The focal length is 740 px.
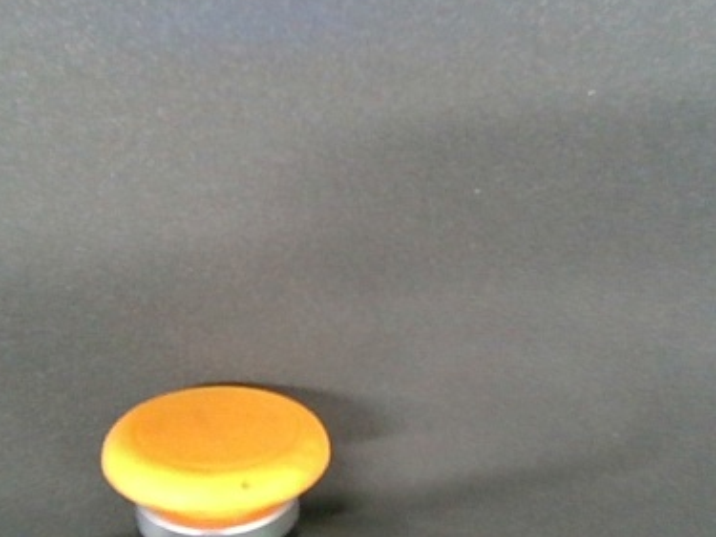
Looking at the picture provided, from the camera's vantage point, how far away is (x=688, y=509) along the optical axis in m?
0.157

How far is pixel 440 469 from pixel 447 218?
52 mm

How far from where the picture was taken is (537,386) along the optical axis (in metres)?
0.150

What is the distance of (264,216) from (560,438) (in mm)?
76

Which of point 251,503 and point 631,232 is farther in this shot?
point 631,232

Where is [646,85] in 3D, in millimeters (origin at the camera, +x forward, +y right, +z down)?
(139, 52, -33)

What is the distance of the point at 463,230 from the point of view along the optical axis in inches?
5.62

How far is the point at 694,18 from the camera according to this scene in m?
0.137

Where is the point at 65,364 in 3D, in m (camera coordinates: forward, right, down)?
(0.145, -0.059, 0.019)

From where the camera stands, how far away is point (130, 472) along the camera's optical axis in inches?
4.83

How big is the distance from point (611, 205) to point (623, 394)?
0.128ft

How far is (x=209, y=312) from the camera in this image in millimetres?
144

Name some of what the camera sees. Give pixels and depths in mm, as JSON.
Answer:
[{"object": "orange-yellow capped button", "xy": [212, 453], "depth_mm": 126}]

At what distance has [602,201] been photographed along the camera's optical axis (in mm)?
143

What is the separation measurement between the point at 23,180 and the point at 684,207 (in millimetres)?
124

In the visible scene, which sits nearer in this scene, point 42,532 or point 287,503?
point 287,503

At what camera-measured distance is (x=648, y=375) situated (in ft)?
0.493
